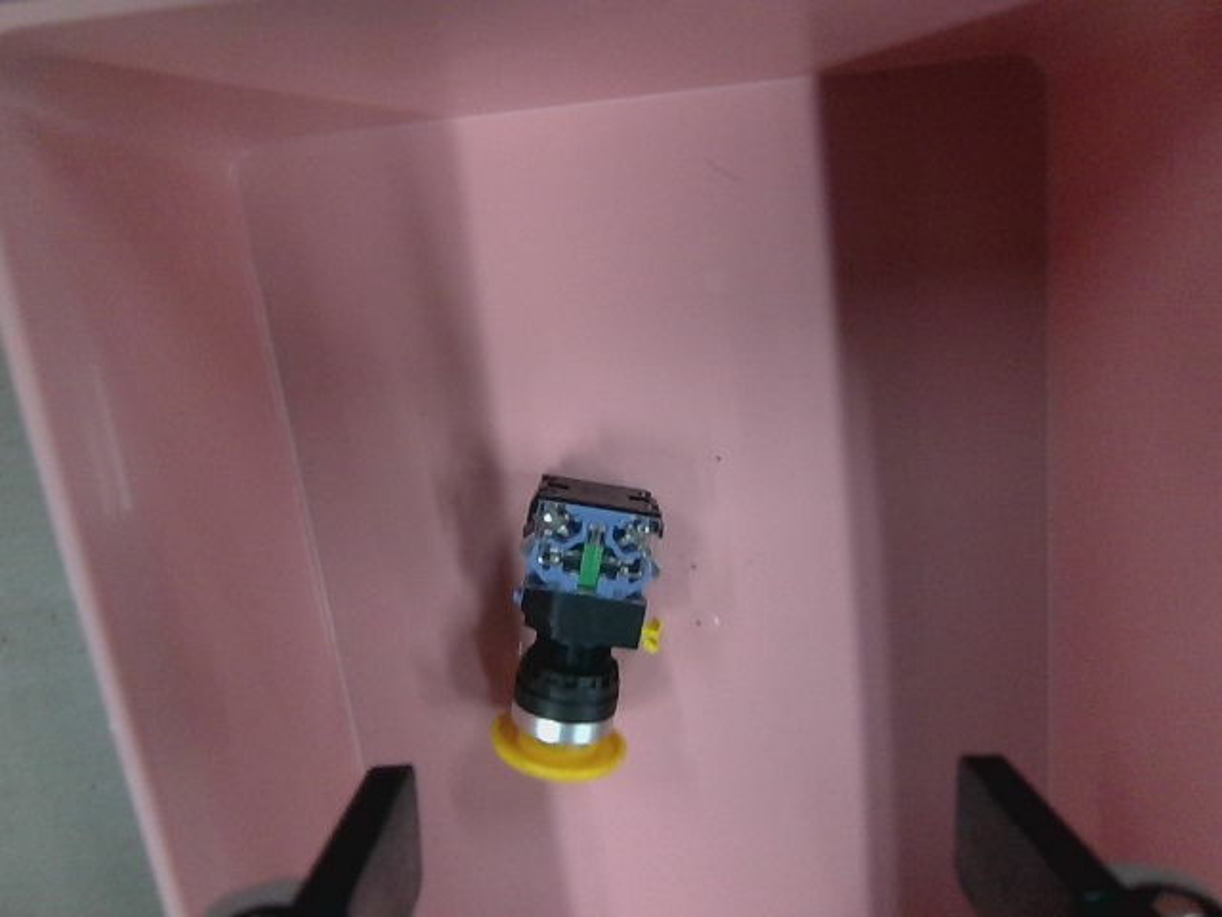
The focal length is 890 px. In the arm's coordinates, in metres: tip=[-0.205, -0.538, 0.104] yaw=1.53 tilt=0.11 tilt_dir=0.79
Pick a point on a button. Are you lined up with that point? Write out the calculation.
Button: at (583, 631)
Going straight down, the gripper lands at: (639, 630)
Gap right in the image: about -0.015 m
Gap up in the image: about 0.000 m
Image right, in the arm's axes = (cos(yaw), sin(yaw)) = (cos(1.53), sin(1.53)) = (0.041, 0.999)
Image up, in the arm's axes = (-sin(yaw), cos(yaw)) = (-0.999, 0.041)
Move = gap right * image right + gap up * image up = -0.015 * (0.041, 0.999) + 0.000 * (-0.999, 0.041) = (-0.001, -0.015) m
Goal = tip + move = (-0.205, -0.538) + (-0.001, -0.015) = (-0.206, -0.553) m
Length of the move = sqrt((-0.001)^2 + (-0.015)^2) = 0.015 m
Lined up (within 0.02 m)? 0.015 < 0.02, so yes
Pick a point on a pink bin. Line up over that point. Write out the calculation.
Pink bin: at (191, 480)
Going straight down, the gripper lands at: (639, 630)
Gap right in the image: about -0.099 m
Gap up in the image: about 0.050 m
Image right, in the arm's axes = (cos(yaw), sin(yaw)) = (cos(1.53), sin(1.53)) = (0.041, 0.999)
Image up, in the arm's axes = (-sin(yaw), cos(yaw)) = (-0.999, 0.041)
Move = gap right * image right + gap up * image up = -0.099 * (0.041, 0.999) + 0.050 * (-0.999, 0.041) = (-0.054, -0.097) m
Goal = tip + move = (-0.205, -0.538) + (-0.054, -0.097) = (-0.259, -0.635) m
Length of the move = sqrt((-0.054)^2 + (-0.097)^2) = 0.111 m
Lined up before the move (within 0.02 m)? 0.111 >= 0.02, so no
